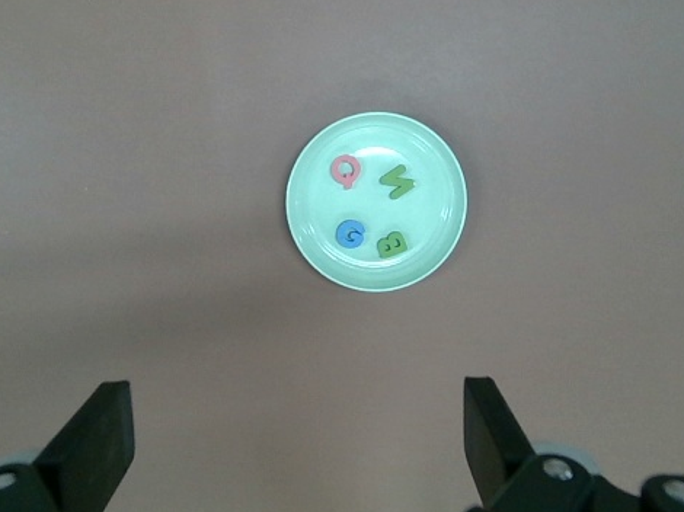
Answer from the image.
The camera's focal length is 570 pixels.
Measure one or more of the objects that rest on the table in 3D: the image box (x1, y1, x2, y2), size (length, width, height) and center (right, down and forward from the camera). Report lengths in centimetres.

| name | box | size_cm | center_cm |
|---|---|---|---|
| mint green plate | [287, 112, 467, 292] | [19.2, 19.1, 1.9] | [3.8, -5.9, 62.4] |

